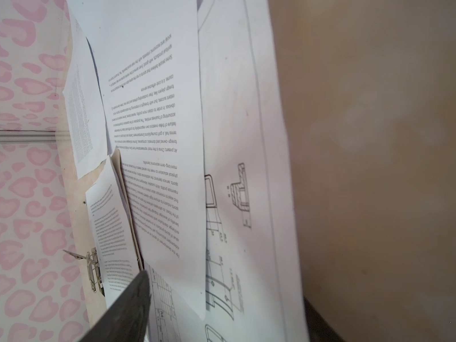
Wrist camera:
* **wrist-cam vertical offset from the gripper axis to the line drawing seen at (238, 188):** up 3.0 cm
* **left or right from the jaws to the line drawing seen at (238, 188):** right
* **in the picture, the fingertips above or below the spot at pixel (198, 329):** above
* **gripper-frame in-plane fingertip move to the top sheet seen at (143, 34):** left 5.5 cm and up 11.2 cm
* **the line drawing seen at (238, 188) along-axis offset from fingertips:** 3.3 cm
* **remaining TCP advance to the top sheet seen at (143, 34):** 13.8 cm
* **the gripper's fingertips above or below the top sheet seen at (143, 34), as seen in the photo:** below
